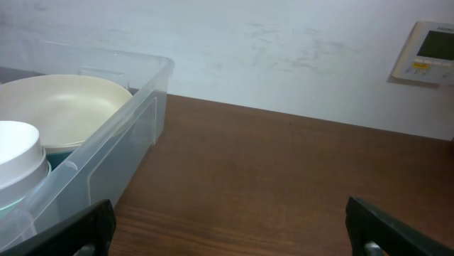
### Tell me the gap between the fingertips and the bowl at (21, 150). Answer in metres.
0.16 metres

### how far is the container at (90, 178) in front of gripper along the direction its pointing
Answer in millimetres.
86 millimetres

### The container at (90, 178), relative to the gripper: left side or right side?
left

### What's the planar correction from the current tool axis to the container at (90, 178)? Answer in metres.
0.11 metres to the left and 0.05 metres down

